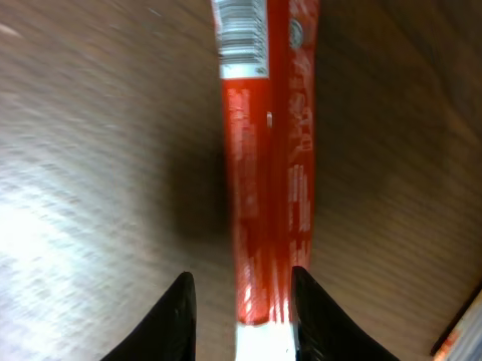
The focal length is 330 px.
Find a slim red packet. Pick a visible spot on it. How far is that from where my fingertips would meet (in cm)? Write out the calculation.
Where the fingertips would meet: pixel (234, 298), depth ≈ 9.5 cm
Slim red packet: pixel (265, 28), depth ≈ 9.0 cm
Ahead = object depth - fingertip depth = 9.0 - 9.5 = -0.5 cm
Right of the fingertips ≈ 0.9 cm
Down from the fingertips ≈ -7.7 cm
Straight-line distance = sqrt(ahead^2 + right^2 + down^2) = sqrt((-0.5)^2 + 0.9^2 + (-7.7)^2) = 7.8 cm
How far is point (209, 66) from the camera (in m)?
0.10
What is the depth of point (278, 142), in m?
0.10
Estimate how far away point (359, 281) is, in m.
0.13
